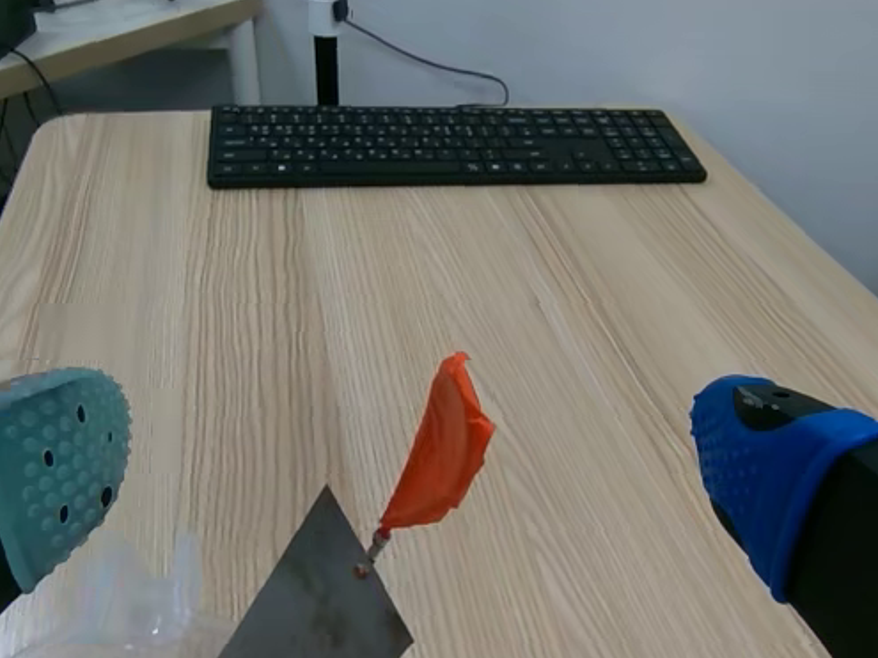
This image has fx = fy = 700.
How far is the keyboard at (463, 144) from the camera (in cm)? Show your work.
True size ≈ 40.8 cm
Edge pixels: (208, 148), (685, 142)
Size in the image = √((685 - 208)² + (148 - 142)²) = 477 px
Distance = focal length · true size / size in the image = 700 · 40.8 / 477 = 59.9 cm
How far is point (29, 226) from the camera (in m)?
0.46
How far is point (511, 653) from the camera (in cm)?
28.1
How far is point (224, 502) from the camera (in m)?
0.32
